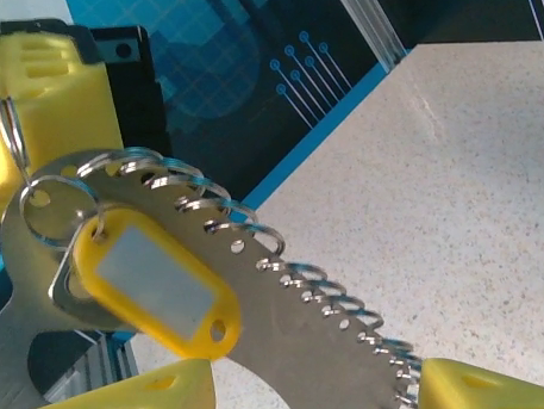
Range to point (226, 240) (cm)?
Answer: 12.2
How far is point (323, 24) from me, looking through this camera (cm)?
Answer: 82.7
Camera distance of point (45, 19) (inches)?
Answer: 6.6
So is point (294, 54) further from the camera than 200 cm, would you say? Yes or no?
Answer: no
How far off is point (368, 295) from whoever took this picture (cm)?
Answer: 49.1
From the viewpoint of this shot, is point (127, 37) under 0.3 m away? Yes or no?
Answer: yes
